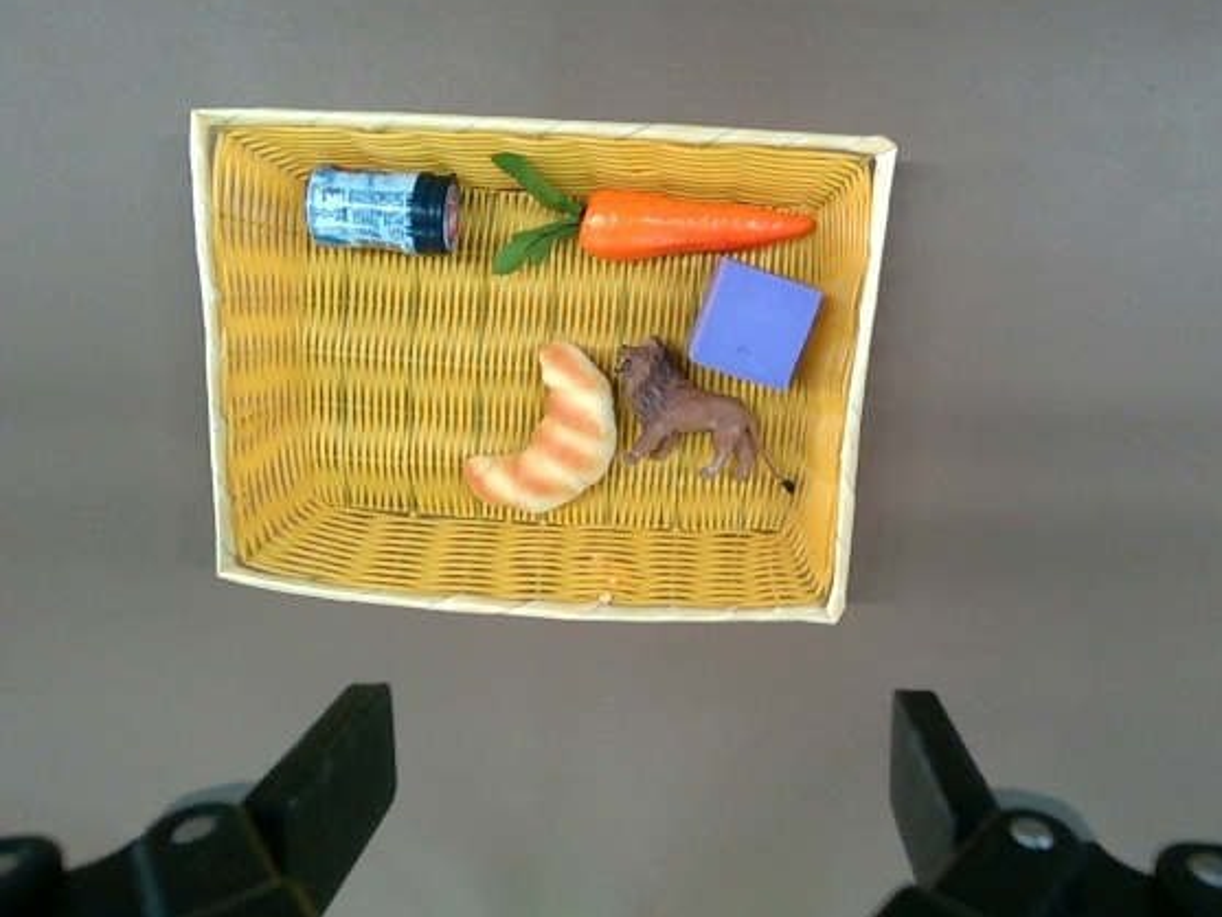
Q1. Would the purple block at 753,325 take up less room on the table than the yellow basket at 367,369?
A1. yes

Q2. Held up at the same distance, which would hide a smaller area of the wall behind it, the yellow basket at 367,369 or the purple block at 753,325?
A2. the purple block

